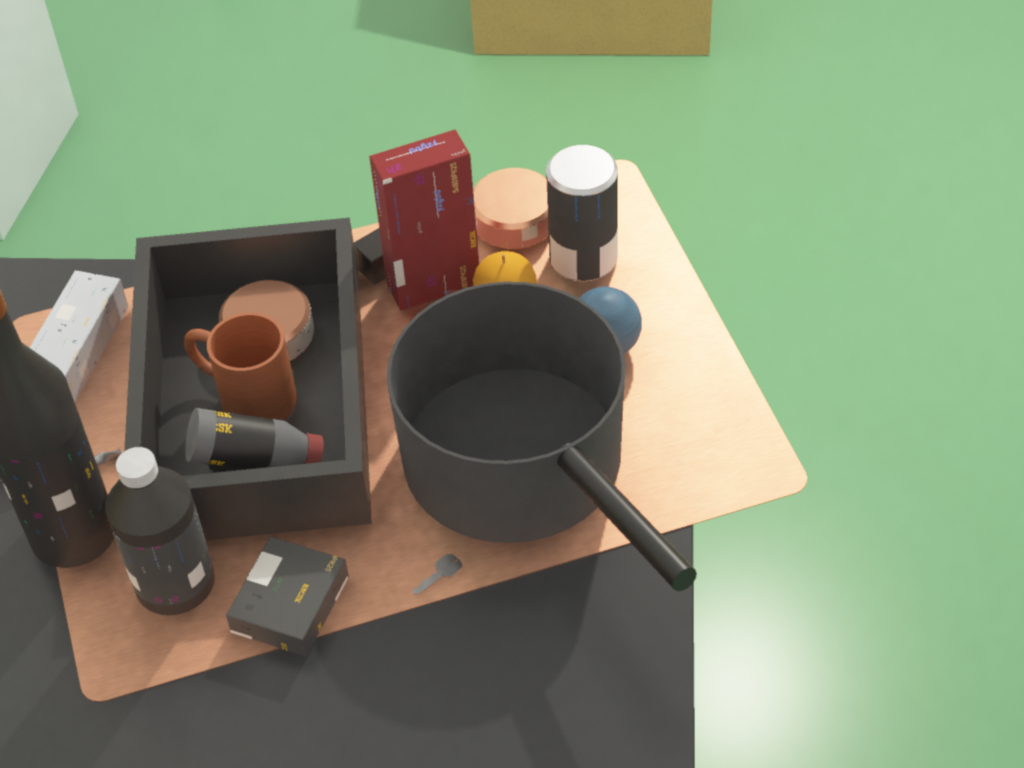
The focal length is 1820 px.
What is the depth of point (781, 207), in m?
2.91
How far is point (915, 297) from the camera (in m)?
2.78
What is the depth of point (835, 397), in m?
2.66
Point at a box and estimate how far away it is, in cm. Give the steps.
Location: (426, 218)
Edge pixels: (379, 226), (474, 213)
Size in the image = sqrt((474 - 379)^2 + (226 - 213)^2) = 96 px
Real size ≈ 8.9 cm
Depth = focal length * real size / size in the image = 1820 * 8.9 / 96 = 168.7 cm
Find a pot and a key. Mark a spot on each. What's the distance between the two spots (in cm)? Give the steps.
Pot: at (517, 405), depth ≈ 163.7 cm
Key: at (443, 570), depth ≈ 152.6 cm
Difference in the image plane ≈ 15.1 cm
Depth difference = 163.7 - 152.6 = 11.1 cm
Straight-line distance = sqrt(difference in the image plane^2 + depth difference^2) = sqrt(15.1^2 + 11.1^2) = 18.7 cm
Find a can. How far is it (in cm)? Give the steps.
Location: (582, 212)
Edge pixels: (582, 145), (582, 280)
Size in the image = 280 - 145 = 135 px
Real size ≈ 13.1 cm
Depth = focal length * real size / size in the image = 1820 * 13.1 / 135 = 176.6 cm
